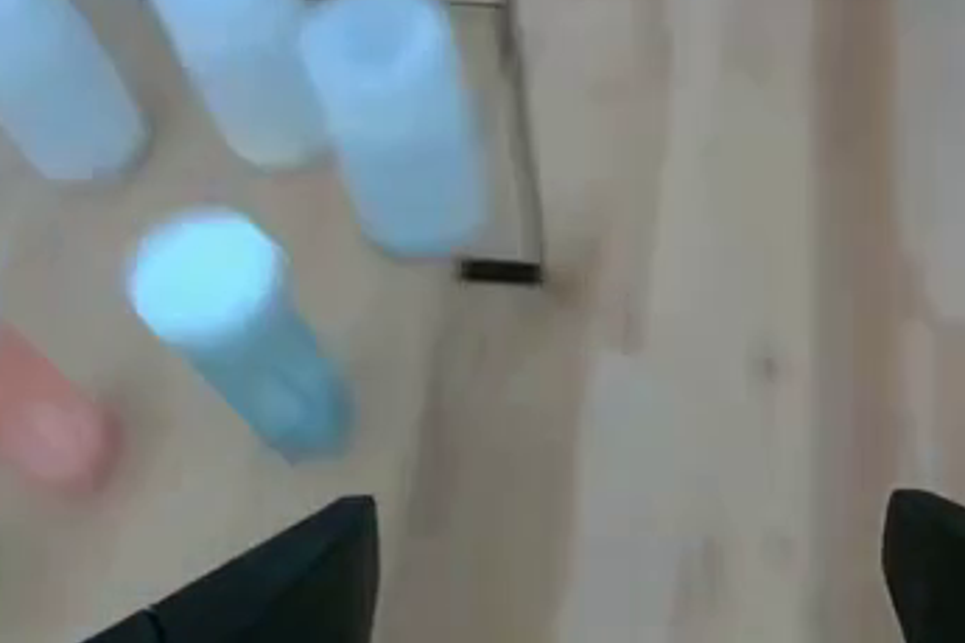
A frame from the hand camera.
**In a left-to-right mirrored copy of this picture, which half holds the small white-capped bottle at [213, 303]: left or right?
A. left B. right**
B

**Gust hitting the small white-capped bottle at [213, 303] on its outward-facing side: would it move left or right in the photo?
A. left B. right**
B

